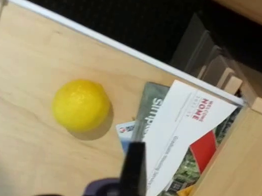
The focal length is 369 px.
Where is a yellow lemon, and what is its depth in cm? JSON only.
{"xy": [82, 106], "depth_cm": 46.0}
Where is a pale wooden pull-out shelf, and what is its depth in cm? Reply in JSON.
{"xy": [19, 95], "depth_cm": 51.0}
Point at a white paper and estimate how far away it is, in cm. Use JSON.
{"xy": [174, 131], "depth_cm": 53.6}
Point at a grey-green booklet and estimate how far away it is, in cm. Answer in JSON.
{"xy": [153, 101], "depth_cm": 51.6}
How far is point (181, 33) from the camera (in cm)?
122.8
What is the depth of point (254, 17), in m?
0.49
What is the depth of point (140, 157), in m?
0.14
